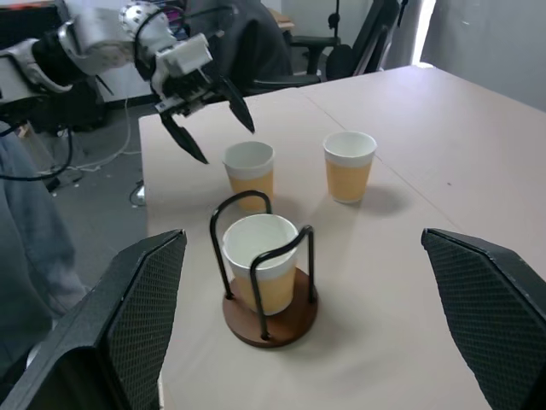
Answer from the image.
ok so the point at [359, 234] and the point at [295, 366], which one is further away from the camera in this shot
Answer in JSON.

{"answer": "point at [359, 234]"}

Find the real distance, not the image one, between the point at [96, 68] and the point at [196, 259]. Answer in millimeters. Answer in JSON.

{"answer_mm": 274}

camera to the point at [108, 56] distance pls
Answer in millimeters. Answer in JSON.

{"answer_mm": 411}

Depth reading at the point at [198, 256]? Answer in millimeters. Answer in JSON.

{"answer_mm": 426}

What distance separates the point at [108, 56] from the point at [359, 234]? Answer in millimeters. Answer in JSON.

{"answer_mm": 386}

